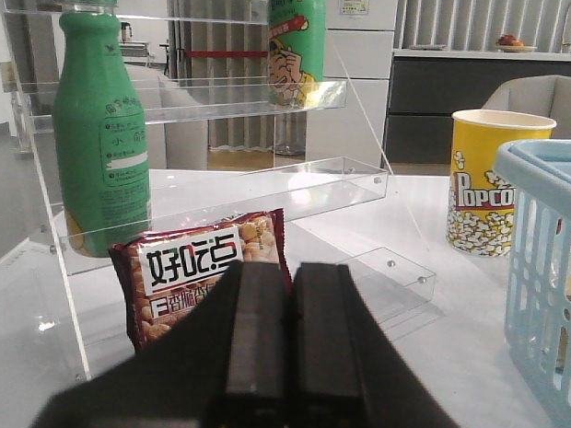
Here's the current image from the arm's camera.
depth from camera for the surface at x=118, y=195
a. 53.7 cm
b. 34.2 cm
b
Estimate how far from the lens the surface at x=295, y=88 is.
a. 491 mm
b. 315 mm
a
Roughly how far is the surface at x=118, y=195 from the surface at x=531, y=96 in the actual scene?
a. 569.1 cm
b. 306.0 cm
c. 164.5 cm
c
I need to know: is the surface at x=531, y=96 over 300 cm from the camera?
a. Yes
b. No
b
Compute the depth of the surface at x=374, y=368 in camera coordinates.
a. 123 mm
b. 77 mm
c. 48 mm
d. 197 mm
b
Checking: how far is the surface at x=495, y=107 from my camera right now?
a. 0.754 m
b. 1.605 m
b
